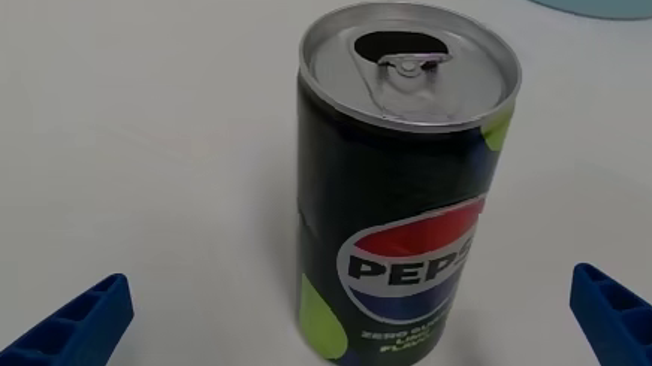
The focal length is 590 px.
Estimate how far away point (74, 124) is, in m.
0.26
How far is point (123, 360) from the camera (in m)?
0.17
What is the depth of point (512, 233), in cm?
22.2
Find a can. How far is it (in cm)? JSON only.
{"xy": [404, 199], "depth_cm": 12.8}
